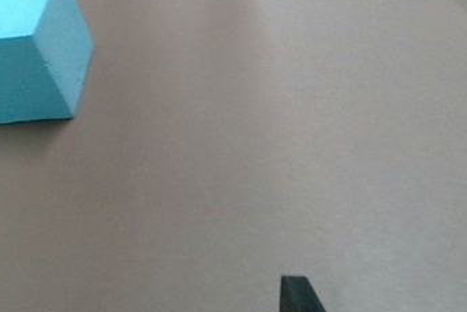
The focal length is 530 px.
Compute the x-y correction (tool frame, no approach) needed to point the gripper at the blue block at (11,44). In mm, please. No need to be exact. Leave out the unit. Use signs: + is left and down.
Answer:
+63, -72
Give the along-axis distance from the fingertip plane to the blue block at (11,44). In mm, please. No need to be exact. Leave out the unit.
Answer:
103
